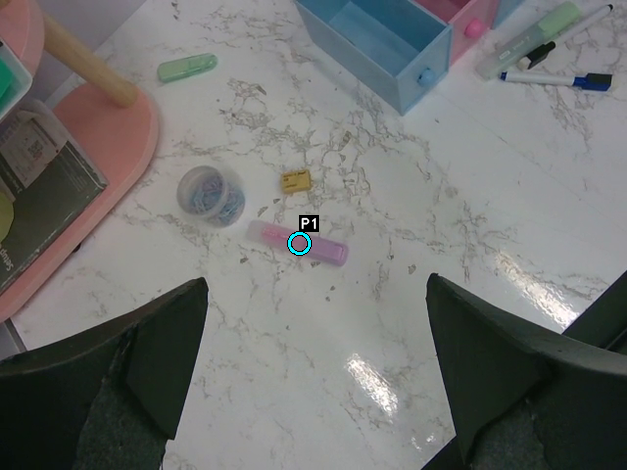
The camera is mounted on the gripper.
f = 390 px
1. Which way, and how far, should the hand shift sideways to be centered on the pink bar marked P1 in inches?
0.8 inches left.
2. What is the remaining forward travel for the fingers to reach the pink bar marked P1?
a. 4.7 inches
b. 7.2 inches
b
